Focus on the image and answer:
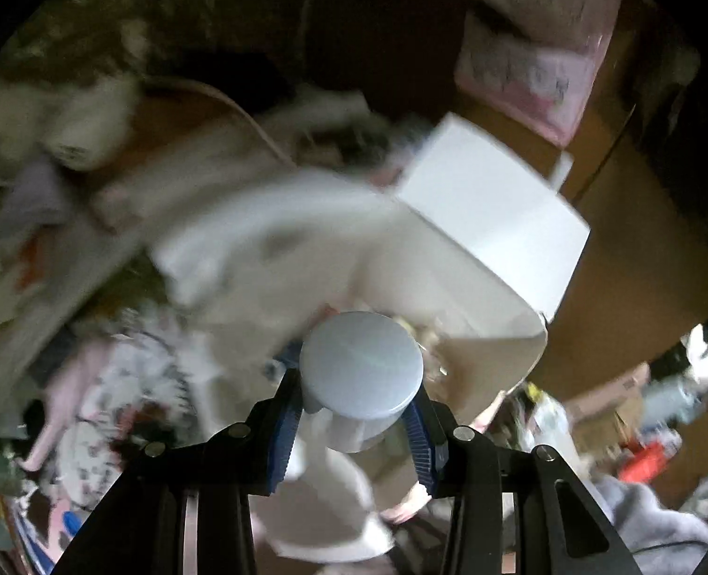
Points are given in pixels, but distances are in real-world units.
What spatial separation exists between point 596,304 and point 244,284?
0.562 m

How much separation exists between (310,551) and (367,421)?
0.090 meters

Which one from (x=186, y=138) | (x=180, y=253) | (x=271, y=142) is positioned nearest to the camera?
(x=180, y=253)

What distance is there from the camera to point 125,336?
21.7 centimetres

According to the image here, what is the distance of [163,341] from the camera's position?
0.235 m

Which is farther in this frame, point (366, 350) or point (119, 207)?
point (119, 207)

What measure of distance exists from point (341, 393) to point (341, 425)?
0.013 m

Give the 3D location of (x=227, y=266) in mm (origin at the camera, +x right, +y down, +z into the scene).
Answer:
(-65, -12, 139)

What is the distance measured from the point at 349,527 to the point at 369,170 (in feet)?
1.250

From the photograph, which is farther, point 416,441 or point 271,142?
point 271,142

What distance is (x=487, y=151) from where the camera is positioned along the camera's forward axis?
156 millimetres

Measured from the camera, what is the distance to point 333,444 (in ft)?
0.342

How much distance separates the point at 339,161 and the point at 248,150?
13.7 centimetres

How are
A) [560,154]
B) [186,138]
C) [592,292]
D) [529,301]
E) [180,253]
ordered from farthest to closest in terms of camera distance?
[592,292], [560,154], [186,138], [529,301], [180,253]

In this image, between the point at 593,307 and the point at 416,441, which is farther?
the point at 593,307

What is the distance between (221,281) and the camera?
0.135 m

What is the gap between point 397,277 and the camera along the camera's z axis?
23.3 centimetres

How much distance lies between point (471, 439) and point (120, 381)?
0.299 metres

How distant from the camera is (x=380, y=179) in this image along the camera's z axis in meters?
0.348

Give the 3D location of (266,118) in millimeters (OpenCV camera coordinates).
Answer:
(-121, -239, 344)

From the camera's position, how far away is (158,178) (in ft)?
0.640

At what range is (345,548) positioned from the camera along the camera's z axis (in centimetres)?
8.9

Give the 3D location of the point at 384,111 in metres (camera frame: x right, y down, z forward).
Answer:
(0.056, -0.317, 0.449)
